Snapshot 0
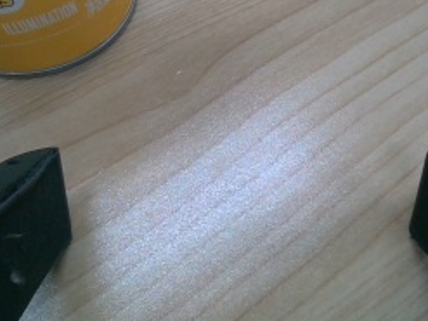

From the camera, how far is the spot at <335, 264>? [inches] 3.7 inches
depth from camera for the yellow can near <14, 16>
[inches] 3.9 inches
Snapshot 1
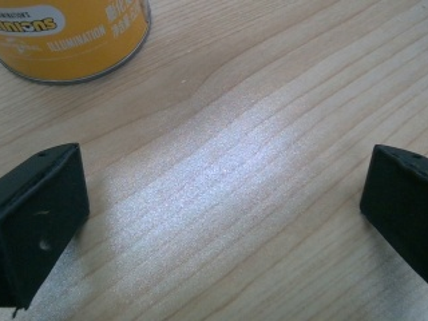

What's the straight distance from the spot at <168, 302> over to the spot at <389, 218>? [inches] 2.6 inches
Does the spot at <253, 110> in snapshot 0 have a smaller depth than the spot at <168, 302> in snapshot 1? no
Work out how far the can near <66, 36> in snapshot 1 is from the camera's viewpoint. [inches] 3.8 inches
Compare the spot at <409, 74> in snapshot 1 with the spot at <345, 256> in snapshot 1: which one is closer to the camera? the spot at <345, 256> in snapshot 1
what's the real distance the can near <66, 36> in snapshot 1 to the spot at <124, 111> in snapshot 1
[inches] 1.2 inches
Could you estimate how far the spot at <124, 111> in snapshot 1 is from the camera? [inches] 4.4 inches
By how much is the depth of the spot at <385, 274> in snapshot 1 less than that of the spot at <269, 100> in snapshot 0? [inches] 0.9 inches
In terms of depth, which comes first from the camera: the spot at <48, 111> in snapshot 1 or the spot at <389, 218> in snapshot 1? the spot at <389, 218> in snapshot 1
